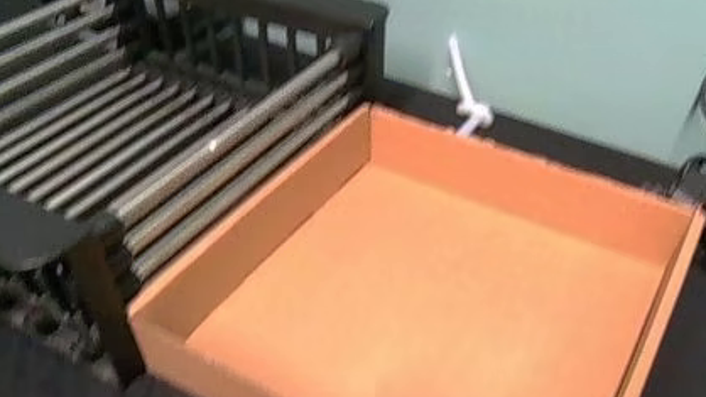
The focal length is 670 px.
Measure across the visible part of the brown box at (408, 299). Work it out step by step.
True span ≈ 19.9 cm
Edge pixels: (221, 223), (639, 393)
Apparent span = √((639 - 221)² + (393 - 223)²) = 451 px
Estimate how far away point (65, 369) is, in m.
0.308
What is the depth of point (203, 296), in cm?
31.8
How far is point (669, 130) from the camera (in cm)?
42.0
